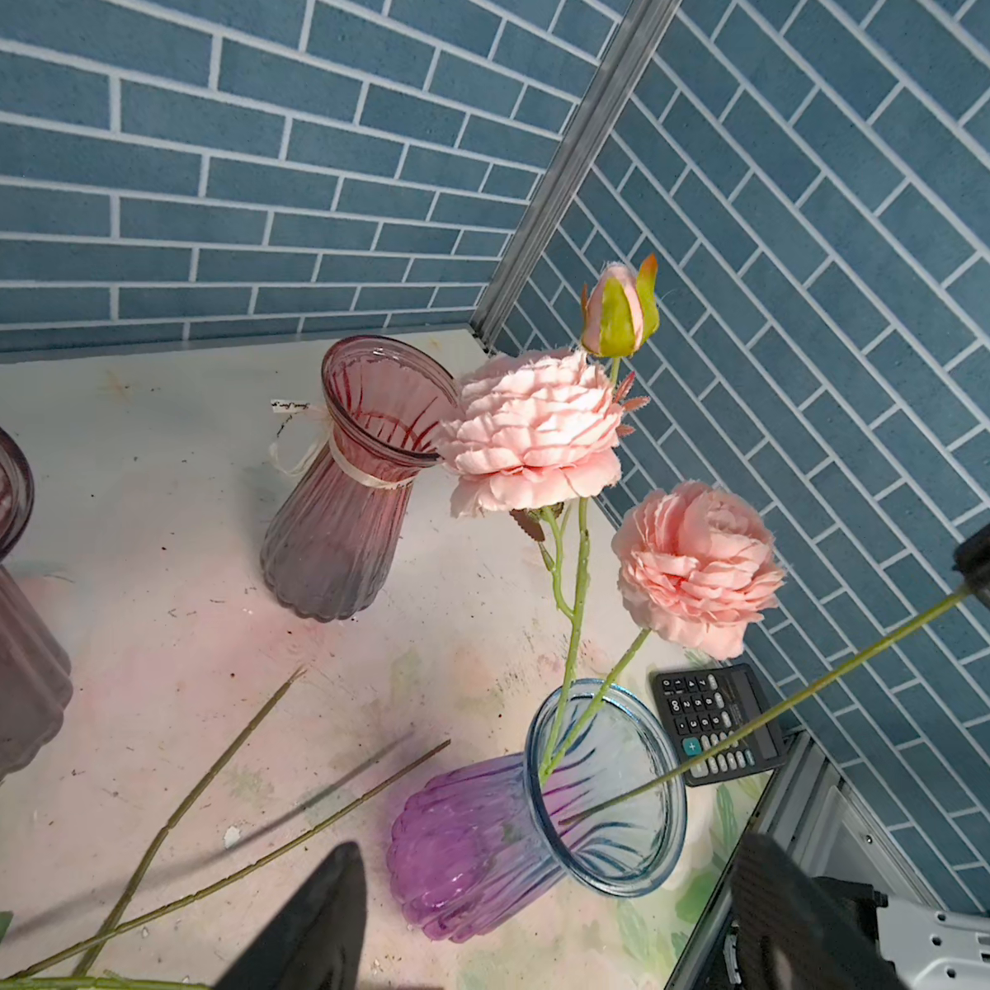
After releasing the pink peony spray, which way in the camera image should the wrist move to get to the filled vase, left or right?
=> Left
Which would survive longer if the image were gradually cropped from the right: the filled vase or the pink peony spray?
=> The filled vase
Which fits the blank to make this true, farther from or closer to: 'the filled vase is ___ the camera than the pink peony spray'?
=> Farther from
